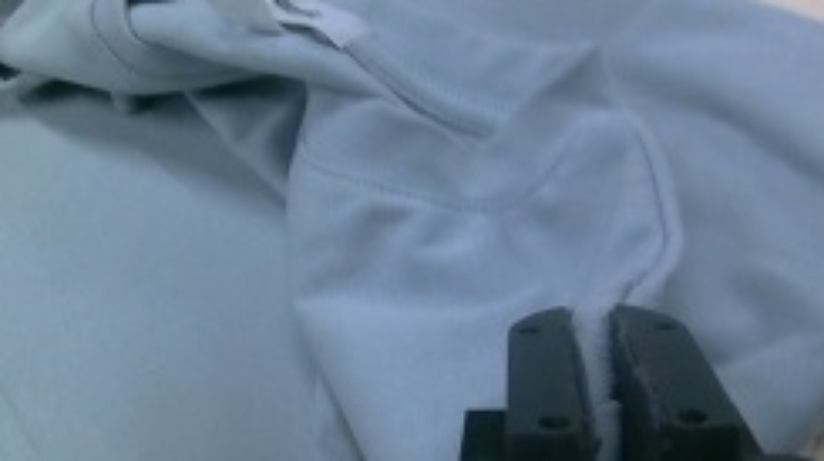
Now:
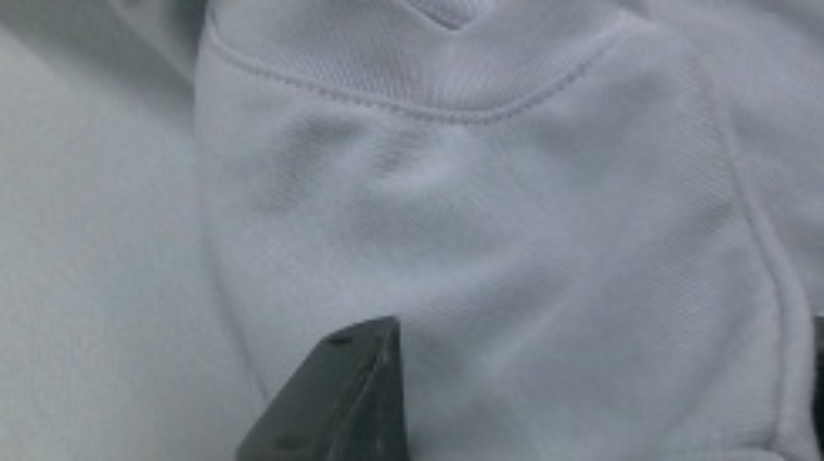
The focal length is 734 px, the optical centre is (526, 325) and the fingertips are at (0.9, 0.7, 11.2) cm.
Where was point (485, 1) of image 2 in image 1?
[502, 113]
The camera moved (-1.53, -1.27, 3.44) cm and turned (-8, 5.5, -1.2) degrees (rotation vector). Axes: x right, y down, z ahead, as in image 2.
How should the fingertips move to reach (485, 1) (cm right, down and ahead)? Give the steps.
Same point in image 1: (502, 113)
Lens distortion: small
Without the rotation = (502, 113) rotated by (8, -5.5, 1.2) degrees = (434, -7)
Shift in x = 434 - 485 = -51 px
Pixels from centre = 434 - 526 = -92 px
Depth = (focal length * move right - pixels from centre * move ahead) / shift = (734 * (-1.53) - (-92) * 3.44) / (-51) = (-1123.02 - (-316.48)) / (-51) = -806.54 / (-51) = 15.8 cm
Right of the camera = (x - centre x) * depth / focal length = (485 - 526) * 15.8 / 734 = -0.9 cm
Down from the camera = (y - centre y) * depth / focal length = (1 - 325) * 15.8 / 734 = -7.0 cm
Offset = (right, down, depth) - fingertips = (-0.9, -7.0, 15.8) - (0.9, 0.7, 11.2) = (-1.8, -7.7, 4.6) cm
Between the fingers? no
